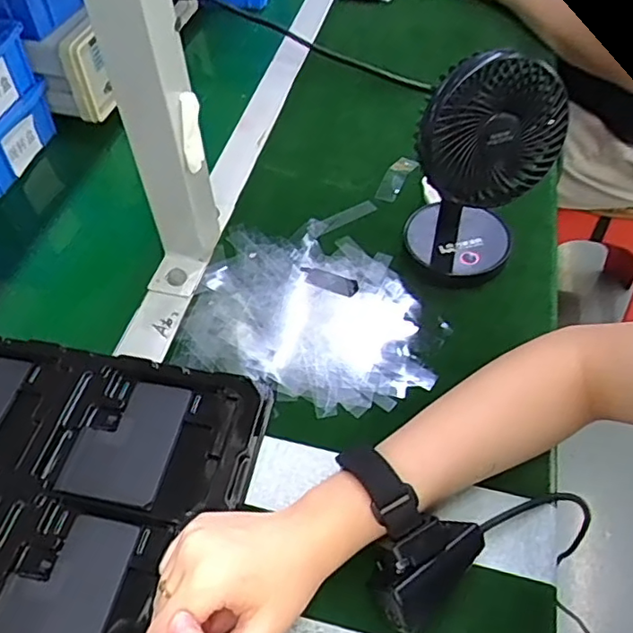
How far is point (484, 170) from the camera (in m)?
0.445
